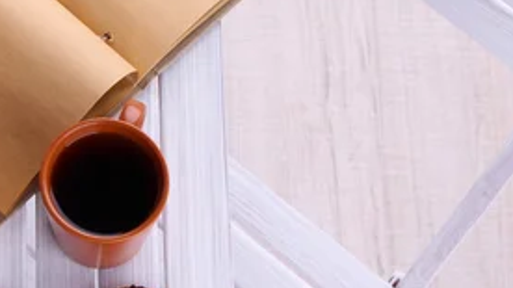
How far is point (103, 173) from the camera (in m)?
0.79
